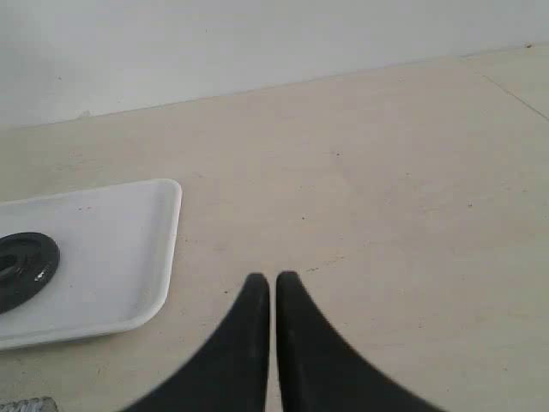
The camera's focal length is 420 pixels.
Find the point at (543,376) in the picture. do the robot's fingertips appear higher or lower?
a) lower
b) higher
b)
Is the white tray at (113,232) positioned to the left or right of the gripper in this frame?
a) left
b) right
a)
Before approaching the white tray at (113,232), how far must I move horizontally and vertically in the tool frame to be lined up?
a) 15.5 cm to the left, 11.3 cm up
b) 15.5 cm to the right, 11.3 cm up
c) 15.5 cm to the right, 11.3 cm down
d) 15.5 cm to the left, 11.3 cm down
d)
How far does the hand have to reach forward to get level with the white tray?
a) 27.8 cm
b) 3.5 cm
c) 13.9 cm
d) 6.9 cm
a)
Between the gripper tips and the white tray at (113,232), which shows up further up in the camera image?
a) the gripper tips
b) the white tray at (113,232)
b)
